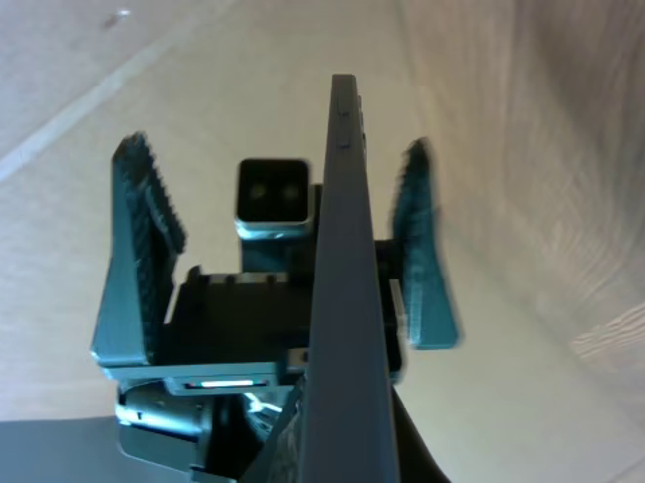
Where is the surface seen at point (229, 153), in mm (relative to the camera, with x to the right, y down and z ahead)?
(-105, -100, 507)

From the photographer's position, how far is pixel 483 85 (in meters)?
0.405

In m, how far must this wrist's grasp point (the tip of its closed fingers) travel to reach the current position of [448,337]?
0.084

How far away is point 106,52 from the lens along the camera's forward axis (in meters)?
0.354

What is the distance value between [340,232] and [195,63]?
1.199 ft

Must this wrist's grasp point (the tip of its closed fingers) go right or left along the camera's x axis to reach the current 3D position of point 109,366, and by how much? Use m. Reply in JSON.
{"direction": "left", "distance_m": 0.084}

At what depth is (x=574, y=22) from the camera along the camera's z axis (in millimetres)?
255

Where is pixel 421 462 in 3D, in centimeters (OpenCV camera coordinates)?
(1.4, 3.0, 5.8)

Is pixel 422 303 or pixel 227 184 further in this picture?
pixel 227 184

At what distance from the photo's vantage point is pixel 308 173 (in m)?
0.250

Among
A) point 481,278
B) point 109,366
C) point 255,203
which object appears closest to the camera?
point 109,366

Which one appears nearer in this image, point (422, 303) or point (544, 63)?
point (422, 303)

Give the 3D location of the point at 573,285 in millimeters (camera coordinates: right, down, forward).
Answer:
(336, 59, 555)

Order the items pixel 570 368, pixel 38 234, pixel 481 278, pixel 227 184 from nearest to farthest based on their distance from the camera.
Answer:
pixel 38 234, pixel 227 184, pixel 570 368, pixel 481 278

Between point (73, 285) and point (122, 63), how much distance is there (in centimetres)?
30.1

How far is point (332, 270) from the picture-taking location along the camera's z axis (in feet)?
0.272

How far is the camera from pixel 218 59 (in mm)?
407

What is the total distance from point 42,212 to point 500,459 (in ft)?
2.589

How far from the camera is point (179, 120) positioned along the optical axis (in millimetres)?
437

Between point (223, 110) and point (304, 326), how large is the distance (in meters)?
0.335

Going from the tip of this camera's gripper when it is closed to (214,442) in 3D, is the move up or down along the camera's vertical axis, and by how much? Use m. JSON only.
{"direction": "down", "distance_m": 0.077}

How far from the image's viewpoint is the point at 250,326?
0.588 ft

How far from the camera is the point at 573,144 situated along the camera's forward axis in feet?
1.123

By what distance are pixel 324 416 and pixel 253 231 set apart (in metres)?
0.182

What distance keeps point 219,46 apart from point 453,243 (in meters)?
0.655

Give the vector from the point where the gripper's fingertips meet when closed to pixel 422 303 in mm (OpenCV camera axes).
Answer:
(31, -10, 70)

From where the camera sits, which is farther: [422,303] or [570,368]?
[570,368]
